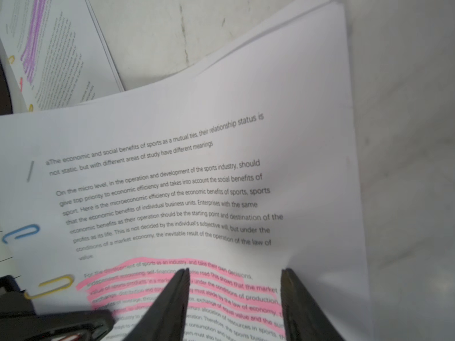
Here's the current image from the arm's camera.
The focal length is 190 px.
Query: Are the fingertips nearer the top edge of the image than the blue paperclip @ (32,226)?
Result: no
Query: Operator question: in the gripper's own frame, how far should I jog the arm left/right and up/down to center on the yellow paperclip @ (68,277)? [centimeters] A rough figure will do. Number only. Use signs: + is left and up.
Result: 14, -5
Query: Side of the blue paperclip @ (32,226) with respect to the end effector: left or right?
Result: left
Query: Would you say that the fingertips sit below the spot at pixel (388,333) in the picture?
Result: no
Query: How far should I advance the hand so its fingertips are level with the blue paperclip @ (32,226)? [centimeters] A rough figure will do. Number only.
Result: 5
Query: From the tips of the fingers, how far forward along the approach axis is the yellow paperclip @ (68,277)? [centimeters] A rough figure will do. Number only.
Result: 4
